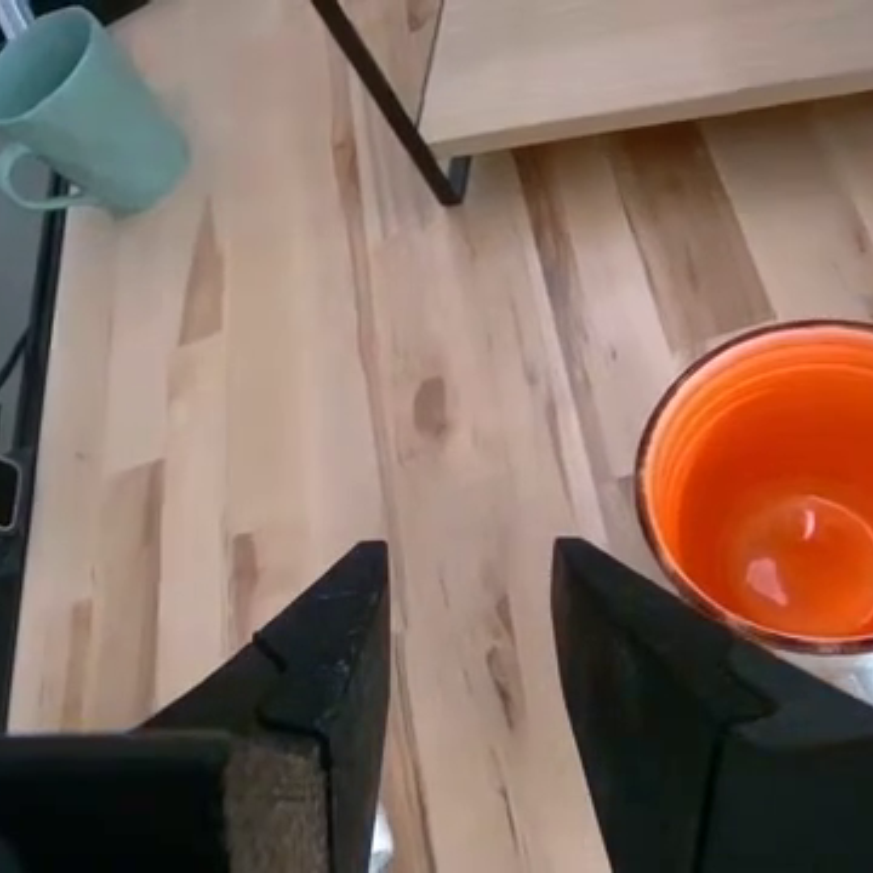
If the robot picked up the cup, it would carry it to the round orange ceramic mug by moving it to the right in the frame.
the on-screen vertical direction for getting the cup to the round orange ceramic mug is down
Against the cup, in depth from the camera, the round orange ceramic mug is closer.
